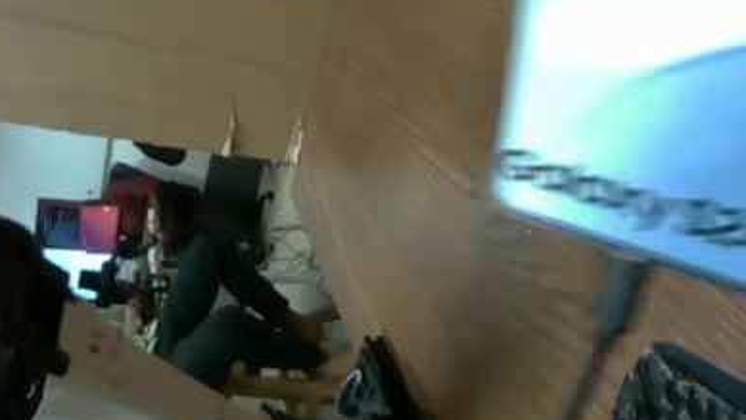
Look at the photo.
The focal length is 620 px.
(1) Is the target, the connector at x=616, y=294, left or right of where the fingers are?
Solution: right
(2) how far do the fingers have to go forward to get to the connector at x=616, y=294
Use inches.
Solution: approx. 8.7 inches
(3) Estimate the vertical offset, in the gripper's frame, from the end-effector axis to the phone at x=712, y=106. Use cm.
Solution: up by 4.1 centimeters
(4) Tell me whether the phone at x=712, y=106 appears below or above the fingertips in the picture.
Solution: above
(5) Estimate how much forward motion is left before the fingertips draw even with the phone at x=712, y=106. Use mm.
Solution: approx. 7 millimeters
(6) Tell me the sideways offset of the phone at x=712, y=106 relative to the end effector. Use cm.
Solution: right by 5.0 centimeters
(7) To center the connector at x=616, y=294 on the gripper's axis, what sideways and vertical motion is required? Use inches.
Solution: right by 6.2 inches, then down by 6.2 inches
